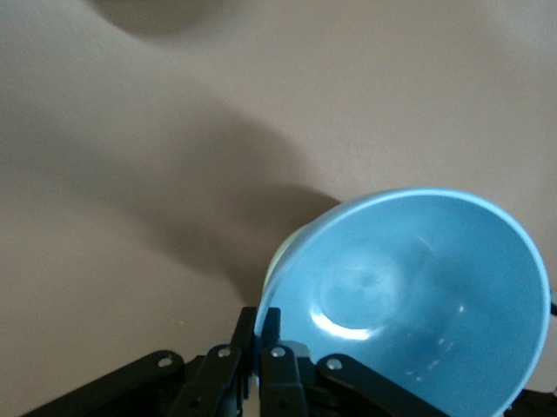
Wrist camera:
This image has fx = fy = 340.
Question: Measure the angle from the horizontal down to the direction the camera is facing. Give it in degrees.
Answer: 72 degrees

